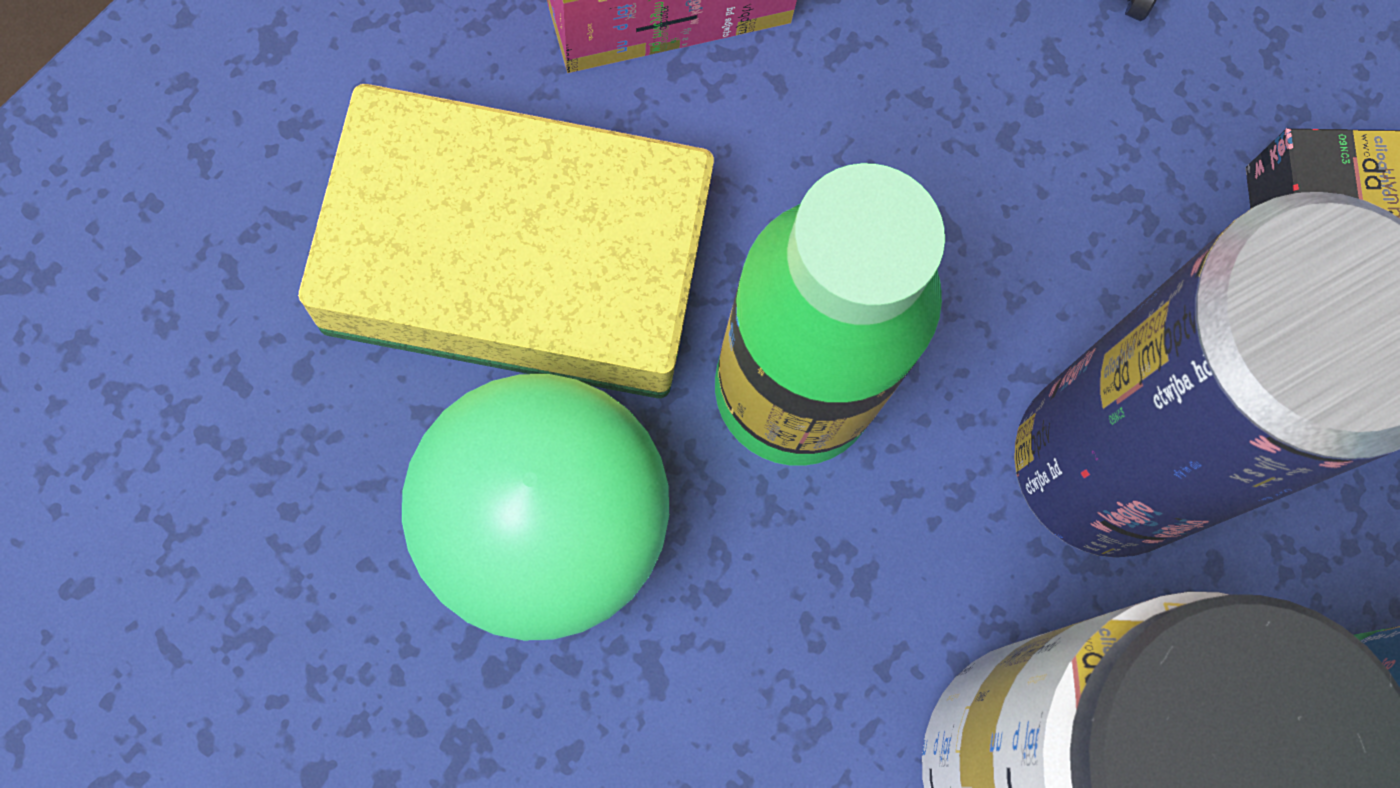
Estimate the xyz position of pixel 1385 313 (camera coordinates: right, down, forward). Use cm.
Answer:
(12.8, -1.5, 26.6)

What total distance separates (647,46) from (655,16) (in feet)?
0.05

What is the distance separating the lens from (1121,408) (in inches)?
12.19

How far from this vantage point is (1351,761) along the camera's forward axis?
0.25m

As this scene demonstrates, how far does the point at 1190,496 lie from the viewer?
310mm

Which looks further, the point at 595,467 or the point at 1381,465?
the point at 1381,465

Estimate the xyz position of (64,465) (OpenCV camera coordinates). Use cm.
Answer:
(-16.9, 1.9, 37.7)

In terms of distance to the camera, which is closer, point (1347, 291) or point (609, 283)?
point (1347, 291)

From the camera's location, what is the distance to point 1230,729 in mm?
247

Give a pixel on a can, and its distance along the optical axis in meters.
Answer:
[1226,382], 0.264 meters

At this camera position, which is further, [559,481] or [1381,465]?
[1381,465]

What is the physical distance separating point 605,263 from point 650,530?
7.6cm

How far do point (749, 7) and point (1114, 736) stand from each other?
0.792ft

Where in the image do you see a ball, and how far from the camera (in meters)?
(535, 507), 0.317 meters

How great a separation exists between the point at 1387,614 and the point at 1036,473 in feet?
0.36

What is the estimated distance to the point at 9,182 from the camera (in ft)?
1.30

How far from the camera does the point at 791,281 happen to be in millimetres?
297

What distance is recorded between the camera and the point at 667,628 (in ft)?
1.23

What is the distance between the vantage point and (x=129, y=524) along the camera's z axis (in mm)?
374
